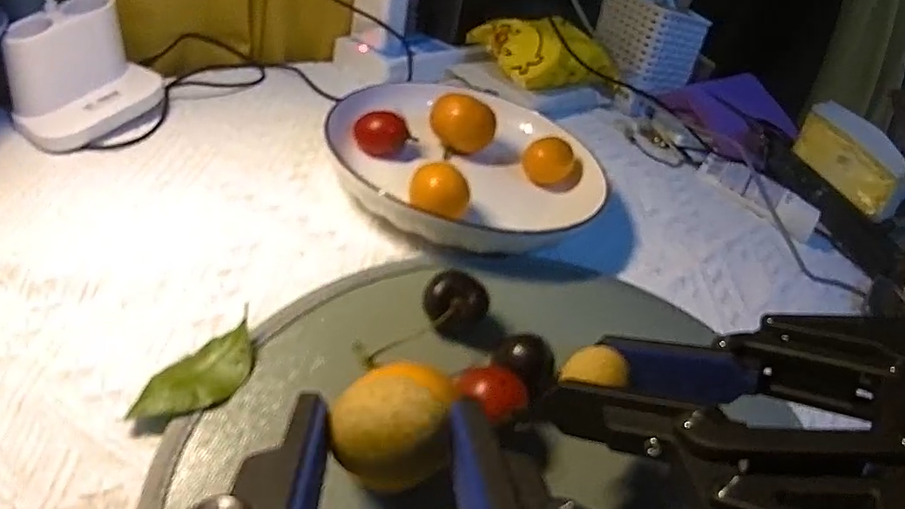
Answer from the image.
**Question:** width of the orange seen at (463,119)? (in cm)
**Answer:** 4.3 centimeters

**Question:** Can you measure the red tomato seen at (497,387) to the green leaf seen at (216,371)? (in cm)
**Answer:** 10.5 centimeters

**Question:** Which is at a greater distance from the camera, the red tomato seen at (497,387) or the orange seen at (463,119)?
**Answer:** the orange

